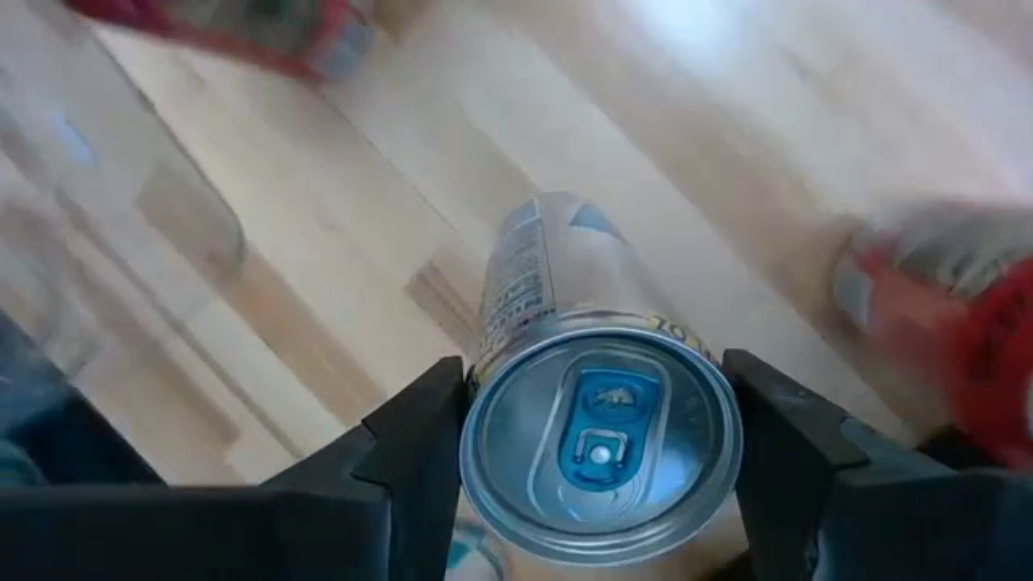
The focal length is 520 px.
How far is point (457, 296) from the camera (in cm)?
26.8
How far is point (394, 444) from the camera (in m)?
0.069
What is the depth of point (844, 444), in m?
0.068
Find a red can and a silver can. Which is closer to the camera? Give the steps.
Red can: pixel (302, 37), depth ≈ 20.9 cm
Silver can: pixel (601, 449), depth ≈ 9.3 cm
Depths: 9.3 < 20.9
Closer to the camera: silver can
